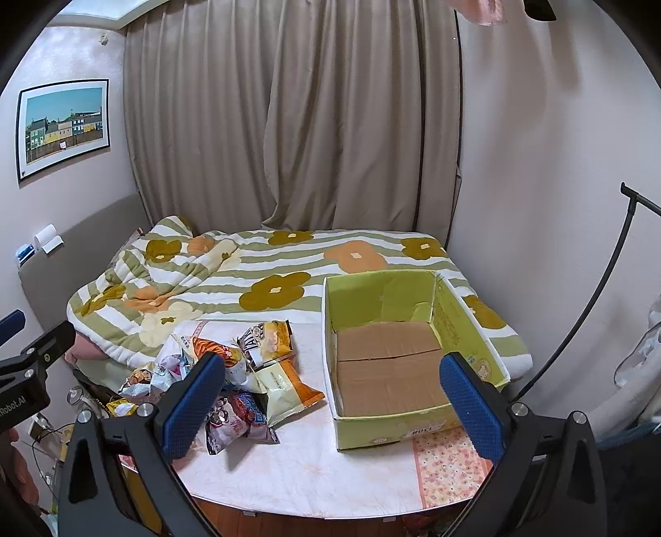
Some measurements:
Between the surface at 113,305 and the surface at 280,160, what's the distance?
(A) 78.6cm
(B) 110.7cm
B
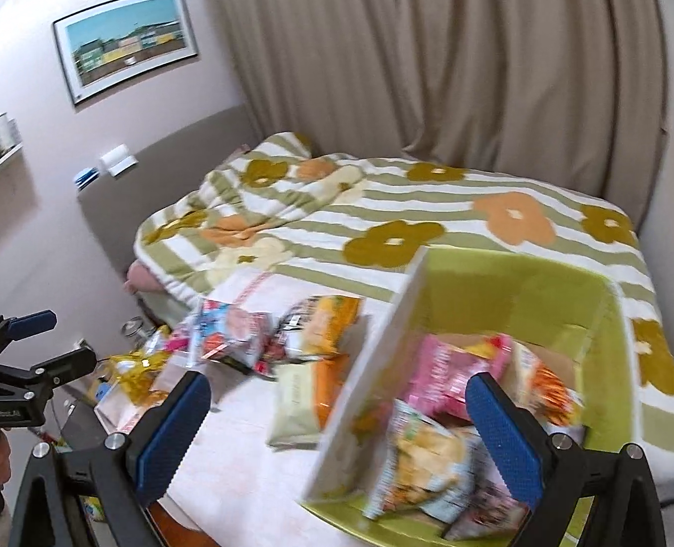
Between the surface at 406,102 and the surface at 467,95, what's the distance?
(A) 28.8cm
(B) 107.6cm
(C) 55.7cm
A
